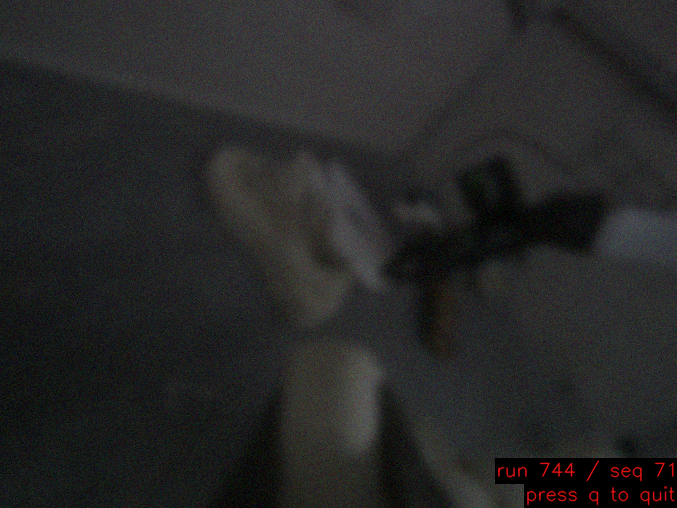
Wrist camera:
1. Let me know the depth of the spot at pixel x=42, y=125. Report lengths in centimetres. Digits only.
28.8
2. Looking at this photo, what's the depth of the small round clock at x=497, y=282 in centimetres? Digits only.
63.9
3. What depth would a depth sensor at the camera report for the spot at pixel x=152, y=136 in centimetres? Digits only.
36.4
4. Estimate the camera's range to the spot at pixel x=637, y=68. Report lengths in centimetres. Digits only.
56.1
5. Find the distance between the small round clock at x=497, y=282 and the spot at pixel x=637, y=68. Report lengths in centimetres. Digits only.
47.6
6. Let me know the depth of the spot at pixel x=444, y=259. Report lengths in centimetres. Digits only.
39.9
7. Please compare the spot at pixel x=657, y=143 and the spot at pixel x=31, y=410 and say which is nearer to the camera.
spot at pixel x=31, y=410
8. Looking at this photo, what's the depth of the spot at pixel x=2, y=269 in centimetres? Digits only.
21.9
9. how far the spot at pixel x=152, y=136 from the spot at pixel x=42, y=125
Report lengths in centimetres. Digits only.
10.3
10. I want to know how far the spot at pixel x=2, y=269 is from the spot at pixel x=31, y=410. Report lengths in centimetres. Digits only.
10.7
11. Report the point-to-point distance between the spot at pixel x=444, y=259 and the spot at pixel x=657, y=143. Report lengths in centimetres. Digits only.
56.5
